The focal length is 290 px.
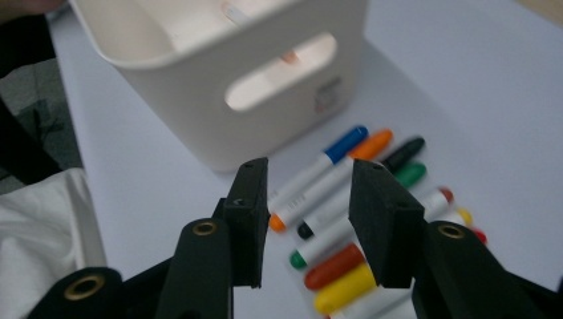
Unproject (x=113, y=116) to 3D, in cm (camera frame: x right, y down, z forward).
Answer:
(-19.0, -4.9, 32.4)

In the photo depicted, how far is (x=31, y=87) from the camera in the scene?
4.496ft

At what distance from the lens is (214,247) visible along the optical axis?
0.06m

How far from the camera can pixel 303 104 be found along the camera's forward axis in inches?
9.17

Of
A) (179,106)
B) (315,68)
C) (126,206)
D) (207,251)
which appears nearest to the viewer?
(207,251)

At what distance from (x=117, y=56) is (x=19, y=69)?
70.04 inches

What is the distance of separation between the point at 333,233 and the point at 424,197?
8.4 cm

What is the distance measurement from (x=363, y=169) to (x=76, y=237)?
381 mm

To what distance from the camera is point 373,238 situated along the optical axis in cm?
8.1

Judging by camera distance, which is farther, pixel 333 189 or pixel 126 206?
pixel 126 206

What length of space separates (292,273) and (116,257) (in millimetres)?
156

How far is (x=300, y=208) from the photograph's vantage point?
23.7cm

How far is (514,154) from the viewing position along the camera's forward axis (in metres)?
0.25

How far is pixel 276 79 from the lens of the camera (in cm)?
31.1

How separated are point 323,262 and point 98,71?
0.35 meters

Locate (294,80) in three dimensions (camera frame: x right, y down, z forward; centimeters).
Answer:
(0.9, -5.6, 20.4)

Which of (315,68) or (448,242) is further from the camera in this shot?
(315,68)

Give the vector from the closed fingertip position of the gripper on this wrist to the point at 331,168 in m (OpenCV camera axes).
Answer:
(0.035, 0.001, 0.140)

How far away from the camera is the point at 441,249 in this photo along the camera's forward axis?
0.06m

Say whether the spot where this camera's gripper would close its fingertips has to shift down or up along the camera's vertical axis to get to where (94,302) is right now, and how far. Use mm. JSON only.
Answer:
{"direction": "down", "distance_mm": 19}

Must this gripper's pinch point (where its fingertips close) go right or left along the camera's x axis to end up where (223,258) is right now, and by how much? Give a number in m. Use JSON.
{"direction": "left", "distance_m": 0.021}

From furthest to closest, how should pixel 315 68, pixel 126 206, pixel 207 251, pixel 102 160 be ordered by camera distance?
pixel 102 160
pixel 126 206
pixel 315 68
pixel 207 251

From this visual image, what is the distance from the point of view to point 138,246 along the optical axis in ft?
0.83

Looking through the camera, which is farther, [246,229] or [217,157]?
[217,157]

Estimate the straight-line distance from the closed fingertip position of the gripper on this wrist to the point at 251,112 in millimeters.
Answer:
105

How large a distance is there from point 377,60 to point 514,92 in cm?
13.3

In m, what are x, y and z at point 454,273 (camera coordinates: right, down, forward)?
(0.033, 0.022, 0.055)
